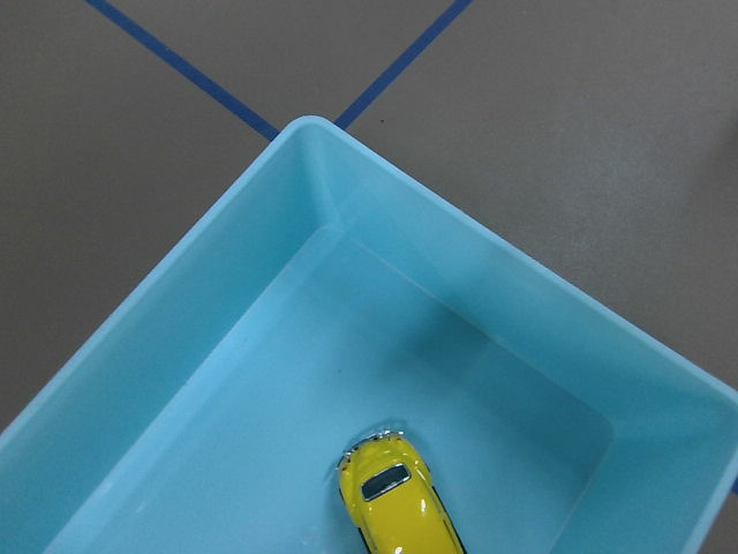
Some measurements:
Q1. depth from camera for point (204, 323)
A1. 29.5 centimeters

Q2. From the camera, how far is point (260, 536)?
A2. 29.4 centimeters

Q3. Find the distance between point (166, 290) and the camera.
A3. 24.7 centimeters

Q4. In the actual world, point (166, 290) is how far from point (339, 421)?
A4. 13.0 centimeters

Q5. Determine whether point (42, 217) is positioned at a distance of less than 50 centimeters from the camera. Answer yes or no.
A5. yes

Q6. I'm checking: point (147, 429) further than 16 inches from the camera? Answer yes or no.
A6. no

